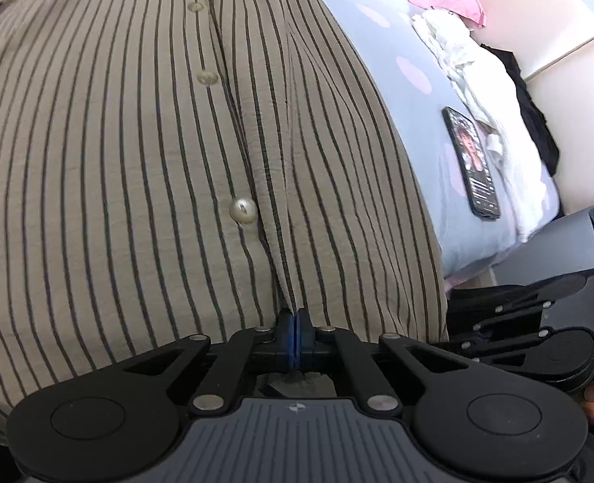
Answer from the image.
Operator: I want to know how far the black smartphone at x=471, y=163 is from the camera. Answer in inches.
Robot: 12.4 inches from the camera.
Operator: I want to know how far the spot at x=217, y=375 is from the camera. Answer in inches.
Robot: 2.7 inches from the camera.
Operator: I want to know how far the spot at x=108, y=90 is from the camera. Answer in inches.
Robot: 5.3 inches from the camera.
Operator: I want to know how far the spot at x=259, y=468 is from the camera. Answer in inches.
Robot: 1.6 inches from the camera.
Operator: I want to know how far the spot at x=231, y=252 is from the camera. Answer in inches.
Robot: 5.7 inches from the camera.
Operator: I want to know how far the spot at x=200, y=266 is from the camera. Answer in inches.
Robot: 5.3 inches from the camera.
